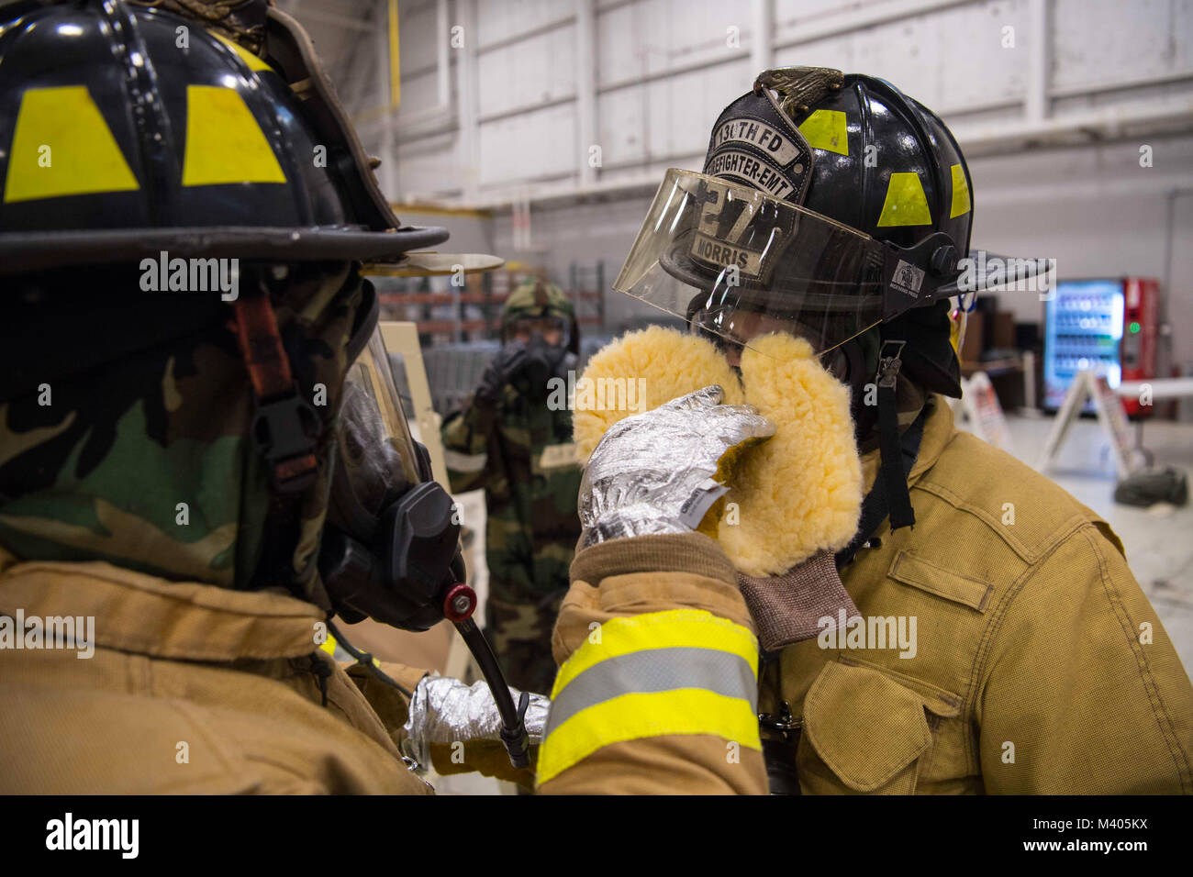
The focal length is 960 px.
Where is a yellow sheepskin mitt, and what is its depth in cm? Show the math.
Position in the image: (774, 472)
Endpoints: (625, 337), (857, 525)
Size in pixels = √((857 - 625)² + (525 - 337)²) = 299 px
Real size ≈ 24.0 cm
Distance = focal length · real size / size in pixels = 960 · 24.0 / 299 = 77.1 cm
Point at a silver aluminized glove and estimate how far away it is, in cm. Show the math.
Position in the image: (663, 465)
Endpoints: (583, 535), (752, 405)
Size in pixels = √((752 - 583)² + (535 - 405)²) = 213 px
Real size ≈ 15.8 cm
Distance = focal length · real size / size in pixels = 960 · 15.8 / 213 = 71.2 cm
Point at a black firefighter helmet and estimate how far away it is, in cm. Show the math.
Position in the image: (822, 235)
Endpoints: (715, 131), (958, 371)
Size in pixels = √((958 - 715)² + (371 - 131)²) = 342 px
Real size ≈ 30.1 cm
Distance = focal length · real size / size in pixels = 960 · 30.1 / 342 = 84.5 cm
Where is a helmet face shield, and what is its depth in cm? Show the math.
Position in the image: (752, 264)
Endpoints: (637, 238), (883, 297)
Size in pixels = √((883 - 637)² + (297 - 238)²) = 253 px
Real size ≈ 22.5 cm
Distance = focal length · real size / size in pixels = 960 · 22.5 / 253 = 85.4 cm
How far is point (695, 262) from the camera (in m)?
0.92
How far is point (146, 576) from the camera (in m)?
0.53
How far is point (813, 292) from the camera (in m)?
0.83
